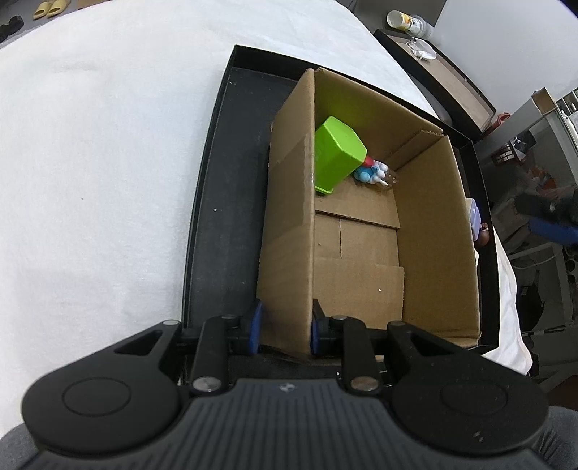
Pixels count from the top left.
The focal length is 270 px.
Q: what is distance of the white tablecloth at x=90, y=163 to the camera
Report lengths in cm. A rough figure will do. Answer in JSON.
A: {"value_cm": 19}
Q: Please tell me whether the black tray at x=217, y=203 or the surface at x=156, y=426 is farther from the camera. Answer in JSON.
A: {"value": "black tray at x=217, y=203"}
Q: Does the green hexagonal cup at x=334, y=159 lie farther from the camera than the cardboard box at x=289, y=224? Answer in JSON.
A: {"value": true}
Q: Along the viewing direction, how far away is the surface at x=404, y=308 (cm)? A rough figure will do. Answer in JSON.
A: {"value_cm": 24}
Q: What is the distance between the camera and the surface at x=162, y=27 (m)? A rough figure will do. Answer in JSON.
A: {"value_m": 0.26}
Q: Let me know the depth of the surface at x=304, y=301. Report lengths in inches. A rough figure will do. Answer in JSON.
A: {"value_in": 5}
